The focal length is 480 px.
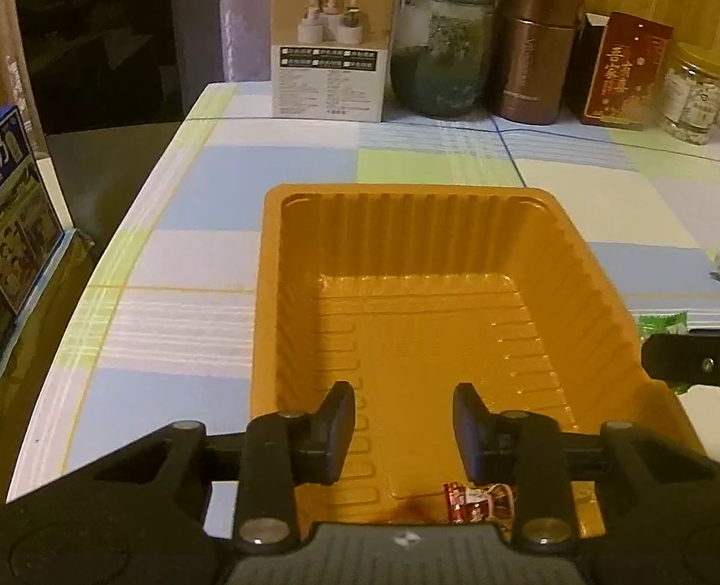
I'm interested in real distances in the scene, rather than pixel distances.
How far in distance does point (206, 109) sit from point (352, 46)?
209 millimetres

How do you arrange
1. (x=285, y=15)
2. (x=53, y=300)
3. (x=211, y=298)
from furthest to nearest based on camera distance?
(x=53, y=300), (x=285, y=15), (x=211, y=298)

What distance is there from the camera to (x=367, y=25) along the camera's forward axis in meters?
0.46

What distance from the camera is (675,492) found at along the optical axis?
0.198 feet

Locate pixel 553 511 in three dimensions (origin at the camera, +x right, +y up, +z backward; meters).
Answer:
(0.029, -0.034, -0.064)

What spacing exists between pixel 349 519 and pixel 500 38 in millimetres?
557

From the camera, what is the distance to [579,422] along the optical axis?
0.889 feet

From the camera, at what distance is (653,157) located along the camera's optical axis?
1.755 feet

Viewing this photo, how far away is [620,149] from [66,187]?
3.154 feet

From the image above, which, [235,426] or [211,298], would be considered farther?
[211,298]

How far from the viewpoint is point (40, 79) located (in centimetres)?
65.3

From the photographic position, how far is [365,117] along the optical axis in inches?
21.46

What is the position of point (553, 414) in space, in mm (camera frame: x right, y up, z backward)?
(120, -78, -280)

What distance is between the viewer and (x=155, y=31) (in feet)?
2.05

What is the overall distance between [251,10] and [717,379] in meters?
1.54

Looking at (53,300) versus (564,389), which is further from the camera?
(53,300)

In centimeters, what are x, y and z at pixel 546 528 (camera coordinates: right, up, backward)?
(2.6, -3.4, -6.0)

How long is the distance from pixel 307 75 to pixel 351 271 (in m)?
0.28

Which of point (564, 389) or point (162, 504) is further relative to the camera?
point (564, 389)

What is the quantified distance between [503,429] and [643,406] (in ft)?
0.57

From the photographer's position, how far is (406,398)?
0.29 m

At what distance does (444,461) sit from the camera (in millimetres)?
257

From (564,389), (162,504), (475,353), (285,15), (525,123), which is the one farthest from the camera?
(525,123)
